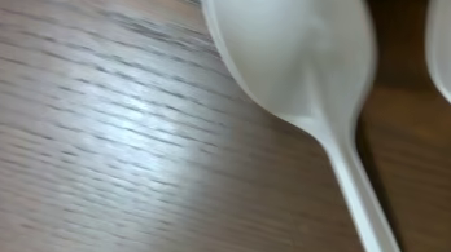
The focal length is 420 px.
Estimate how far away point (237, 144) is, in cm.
13.7
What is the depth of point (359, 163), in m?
0.138
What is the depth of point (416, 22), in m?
0.112
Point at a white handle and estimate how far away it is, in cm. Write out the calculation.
Location: (377, 239)
Edge pixels: (360, 237), (389, 225)
Size in pixels = √((389 - 360)² + (237 - 225)²) = 31 px
Actual size ≈ 1.1 cm
Depth = focal length × actual size / size in pixels = 420 × 1.1 / 31 = 14.9 cm
